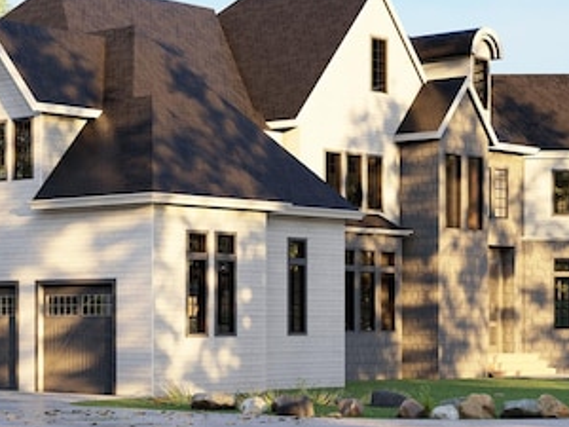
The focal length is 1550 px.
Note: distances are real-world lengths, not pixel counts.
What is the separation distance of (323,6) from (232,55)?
9.44 feet

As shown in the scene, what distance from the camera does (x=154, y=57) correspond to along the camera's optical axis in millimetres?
35957

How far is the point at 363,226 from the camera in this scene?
129ft

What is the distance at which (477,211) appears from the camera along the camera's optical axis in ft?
140

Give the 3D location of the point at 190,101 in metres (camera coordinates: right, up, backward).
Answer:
(-2.13, 2.54, -35.18)

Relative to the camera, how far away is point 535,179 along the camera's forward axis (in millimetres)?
47189

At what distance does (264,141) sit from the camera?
118ft

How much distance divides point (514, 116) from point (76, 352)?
64.4 ft

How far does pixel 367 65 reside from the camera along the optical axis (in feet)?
135

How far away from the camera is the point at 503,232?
4534cm

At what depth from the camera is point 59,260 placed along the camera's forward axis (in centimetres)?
3318

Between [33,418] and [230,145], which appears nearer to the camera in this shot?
[33,418]

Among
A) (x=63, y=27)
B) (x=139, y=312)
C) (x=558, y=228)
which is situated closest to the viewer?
(x=139, y=312)

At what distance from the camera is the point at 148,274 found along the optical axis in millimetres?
31550

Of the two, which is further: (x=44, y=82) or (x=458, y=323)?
(x=458, y=323)

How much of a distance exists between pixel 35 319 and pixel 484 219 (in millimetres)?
14260

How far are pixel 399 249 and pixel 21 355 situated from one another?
1154 cm

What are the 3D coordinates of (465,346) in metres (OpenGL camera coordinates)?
(4.88, -3.58, -42.04)

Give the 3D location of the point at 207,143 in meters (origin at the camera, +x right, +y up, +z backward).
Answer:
(-1.69, 1.54, -34.05)

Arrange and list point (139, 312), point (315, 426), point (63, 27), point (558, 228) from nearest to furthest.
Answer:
1. point (315, 426)
2. point (139, 312)
3. point (63, 27)
4. point (558, 228)

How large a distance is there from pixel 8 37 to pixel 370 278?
11658 millimetres

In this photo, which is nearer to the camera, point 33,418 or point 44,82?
point 33,418

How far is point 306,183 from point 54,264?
6392mm
